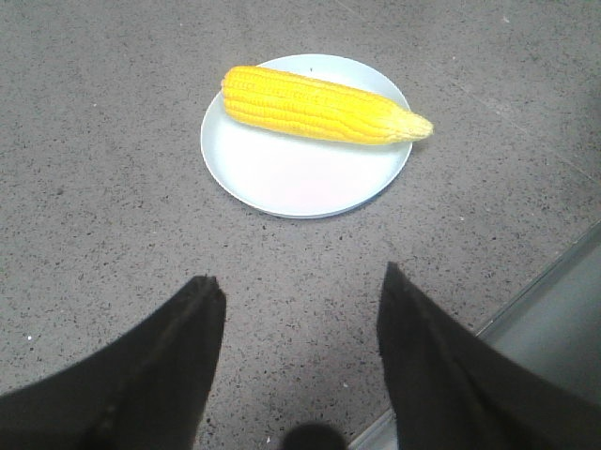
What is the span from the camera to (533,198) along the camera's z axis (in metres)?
0.366

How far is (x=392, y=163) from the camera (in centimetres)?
38.3

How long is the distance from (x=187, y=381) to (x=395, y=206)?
0.293 meters

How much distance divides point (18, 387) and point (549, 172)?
16.71 inches

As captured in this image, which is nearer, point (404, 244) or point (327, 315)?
point (327, 315)

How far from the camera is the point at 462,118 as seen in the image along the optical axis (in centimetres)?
41.6

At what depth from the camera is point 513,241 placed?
347 millimetres

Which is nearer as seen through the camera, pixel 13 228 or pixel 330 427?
pixel 330 427

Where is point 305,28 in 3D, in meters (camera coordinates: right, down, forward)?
(0.005, -0.191, 0.502)

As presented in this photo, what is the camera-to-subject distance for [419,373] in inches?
3.70

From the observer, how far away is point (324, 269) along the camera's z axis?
0.343m

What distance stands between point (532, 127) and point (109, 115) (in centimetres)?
38.9

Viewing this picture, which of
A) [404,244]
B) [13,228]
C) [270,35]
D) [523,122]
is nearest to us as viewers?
[404,244]

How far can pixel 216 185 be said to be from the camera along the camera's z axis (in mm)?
391

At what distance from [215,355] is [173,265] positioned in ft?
0.814

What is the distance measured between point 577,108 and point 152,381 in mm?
447

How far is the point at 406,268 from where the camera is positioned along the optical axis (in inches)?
13.36

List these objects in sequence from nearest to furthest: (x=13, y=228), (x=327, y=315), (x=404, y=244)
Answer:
(x=327, y=315), (x=404, y=244), (x=13, y=228)

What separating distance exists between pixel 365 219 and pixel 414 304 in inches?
10.37

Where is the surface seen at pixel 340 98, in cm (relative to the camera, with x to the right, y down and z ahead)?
(3.1, -8.4, 36.9)

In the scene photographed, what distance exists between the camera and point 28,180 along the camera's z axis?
408mm

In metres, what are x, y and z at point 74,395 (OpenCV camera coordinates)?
(-0.033, 0.028, 0.067)
